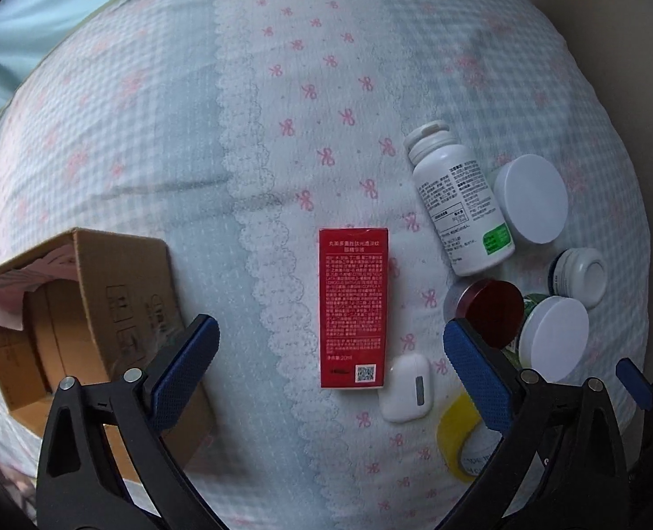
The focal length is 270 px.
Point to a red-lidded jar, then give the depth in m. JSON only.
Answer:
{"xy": [492, 311], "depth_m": 0.157}

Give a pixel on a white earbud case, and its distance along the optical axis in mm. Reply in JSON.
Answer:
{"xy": [406, 388], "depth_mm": 181}

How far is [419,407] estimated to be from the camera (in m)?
0.18

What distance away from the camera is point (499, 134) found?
0.18 meters

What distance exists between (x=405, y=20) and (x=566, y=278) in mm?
287

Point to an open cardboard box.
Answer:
(65,315)

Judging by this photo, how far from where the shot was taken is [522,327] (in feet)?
0.53

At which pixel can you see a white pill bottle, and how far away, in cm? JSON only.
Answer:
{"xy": [460, 205], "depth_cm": 15.2}

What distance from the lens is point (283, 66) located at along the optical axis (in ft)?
0.62

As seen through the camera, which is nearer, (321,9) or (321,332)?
(321,332)

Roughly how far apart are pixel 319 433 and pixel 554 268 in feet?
0.81

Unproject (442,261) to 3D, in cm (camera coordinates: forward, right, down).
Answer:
(19.3, 8.7, -0.1)

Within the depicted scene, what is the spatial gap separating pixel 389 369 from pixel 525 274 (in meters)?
0.14

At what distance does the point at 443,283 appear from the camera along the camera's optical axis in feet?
0.64

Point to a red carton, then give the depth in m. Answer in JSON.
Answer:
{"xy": [353, 308], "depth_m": 0.157}

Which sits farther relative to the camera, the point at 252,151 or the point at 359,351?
the point at 252,151

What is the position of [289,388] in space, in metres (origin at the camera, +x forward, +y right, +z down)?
(0.200, -0.030, 0.098)

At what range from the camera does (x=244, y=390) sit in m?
0.20

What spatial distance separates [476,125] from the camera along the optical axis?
186mm

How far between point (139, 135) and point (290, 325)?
22.3 centimetres

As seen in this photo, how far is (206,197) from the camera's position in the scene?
0.20 m

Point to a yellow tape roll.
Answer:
(460, 431)
